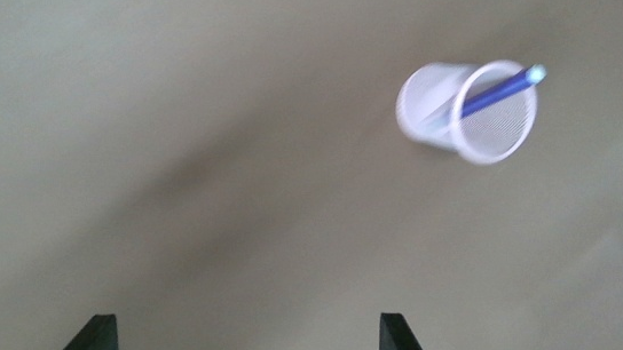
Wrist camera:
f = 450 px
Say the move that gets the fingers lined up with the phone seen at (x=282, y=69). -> I can't answer that: there isn't a phone in the photo.
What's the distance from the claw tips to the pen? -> 33.7 centimetres
